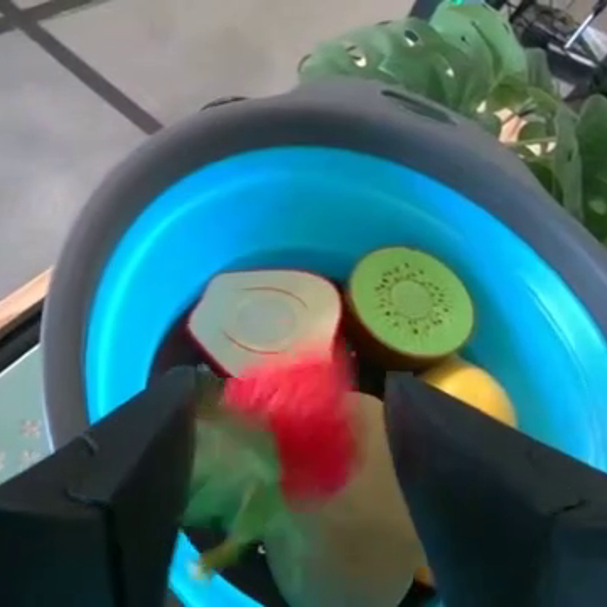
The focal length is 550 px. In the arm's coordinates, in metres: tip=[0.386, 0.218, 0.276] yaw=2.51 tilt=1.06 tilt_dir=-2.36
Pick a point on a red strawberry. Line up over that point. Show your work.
Red strawberry: pixel (290, 420)
Where the gripper would land: (234, 486)
Offset right in the picture ≈ 0.013 m
Offset up in the picture ≈ 0.016 m
Picture right, in the arm's axes = (cos(yaw), sin(yaw)) = (cos(2.51), sin(2.51)) = (-0.807, 0.590)
Picture up, in the arm's axes = (-sin(yaw), cos(yaw)) = (-0.590, -0.807)
Move = offset right · picture right + offset up · picture up = 0.013 · (-0.807, 0.590) + 0.016 · (-0.590, -0.807) = (-0.020, -0.005) m
Goal = tip + move = (0.386, 0.218) + (-0.020, -0.005) = (0.366, 0.213) m
Length of the move = √((-0.020)² + (-0.005)²) = 0.021 m
Lined up already (within 0.02 m)? 0.021 ≥ 0.02, so no
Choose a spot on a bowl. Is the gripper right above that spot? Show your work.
Bowl: pixel (542, 321)
Where the gripper would land: (234, 486)
Offset right in the picture ≈ 0.120 m
Offset up in the picture ≈ 0.075 m
Picture right, in the arm's axes = (cos(yaw), sin(yaw)) = (cos(2.51), sin(2.51)) = (-0.807, 0.590)
Picture up, in the arm's axes = (-sin(yaw), cos(yaw)) = (-0.590, -0.807)
Move = offset right · picture right + offset up · picture up = 0.120 · (-0.807, 0.590) + 0.075 · (-0.590, -0.807) = (-0.141, 0.010) m
Goal = tip + move = (0.386, 0.218) + (-0.141, 0.010) = (0.245, 0.228) m
Length of the move = √((-0.141)² + 0.010²) = 0.141 m
Lined up (within 0.02 m)? 0.141 ≥ 0.02, so no
